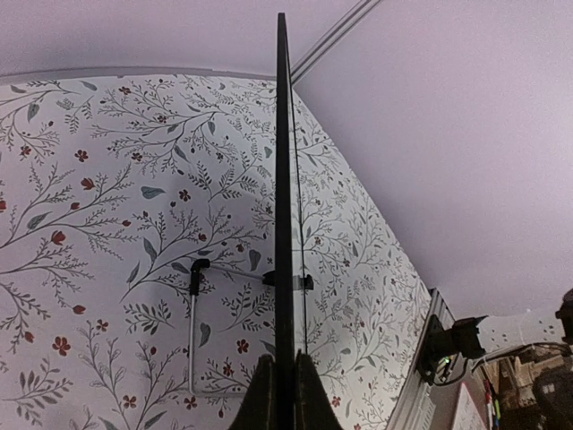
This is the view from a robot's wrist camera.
Question: how far away is the spot at pixel (x=479, y=236) from the camera in this shot
Answer: It's about 66.5 centimeters away.

Question: Is the spot at pixel (x=203, y=23) nearer to the point the photo was taken from than the whiteboard near (x=283, y=179)? Yes or no?
Answer: No

Question: From the camera, how far is the spot at pixel (x=23, y=247)?
Answer: It's 21.4 centimeters away.

Question: Please tell me the depth of the spot at pixel (x=330, y=215) as seen from the camera.
Answer: Somewhere near 58.6 centimeters.

Question: Looking at this photo, what's the depth of the spot at pixel (x=193, y=86)?
Answer: About 50.4 centimeters from the camera.

